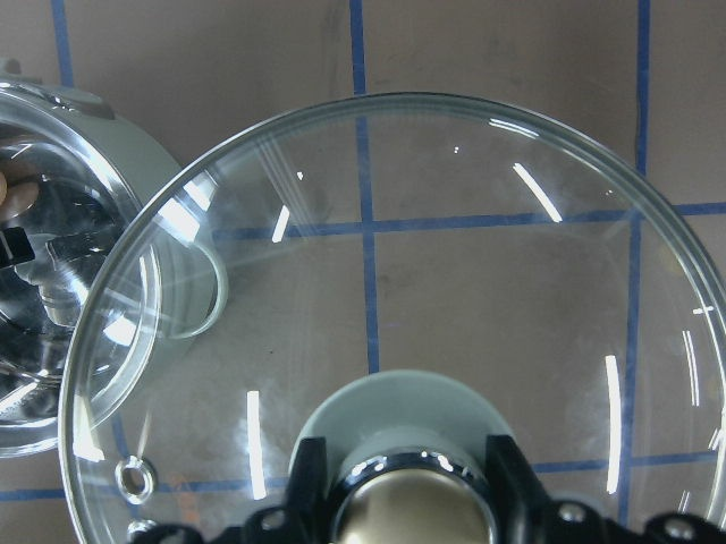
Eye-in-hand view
For this image, determine the depth of the pot near (69, 261). Report lengths in metres. No need to be exact.
0.39
From this vantage point, how far off is the spot at (16, 274)? Report lengths in metres. No need to be exact.
0.42
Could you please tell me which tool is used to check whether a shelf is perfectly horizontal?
A spirit level
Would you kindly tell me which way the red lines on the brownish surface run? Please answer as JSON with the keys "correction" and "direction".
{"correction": "The lines are blue, not red.", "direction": "They run both up-and-down and side-to-side, forming a grid."}
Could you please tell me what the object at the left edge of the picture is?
A pot with a shiny interior
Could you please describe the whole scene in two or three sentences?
A round, clear glass lid with a pale knob base is close to the camera, with dark gripper parts around its knob. To the left is a pot with a shiny metal interior and a pale outside. Both are above a brownish surface marked with a grid of blue lines.
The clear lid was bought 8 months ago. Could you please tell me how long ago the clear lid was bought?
8 months ago
Estimate how far from the lens the spot at (293, 247) is. Report lengths in metres. No need to be exact.
0.43
